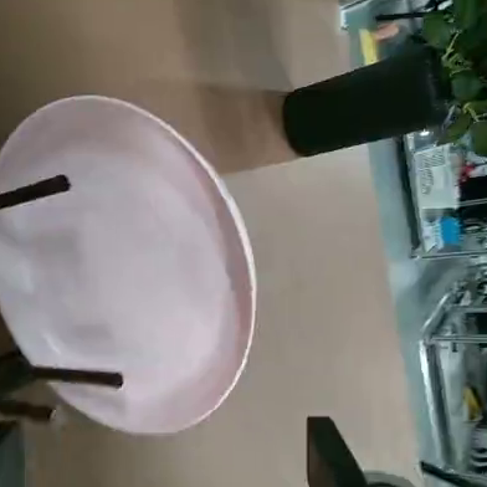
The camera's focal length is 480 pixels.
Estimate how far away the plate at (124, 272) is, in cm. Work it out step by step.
Real size ≈ 17.7 cm
Opposite edges: (43, 109), (199, 420)
Apparent size = √((199 - 43)² + (420 - 109)²) = 348 px
Depth = focal length × real size / apparent size = 480 × 17.7 / 348 = 24.4 cm
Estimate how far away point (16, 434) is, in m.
0.136
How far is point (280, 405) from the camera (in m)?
0.581
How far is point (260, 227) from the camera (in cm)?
58.3
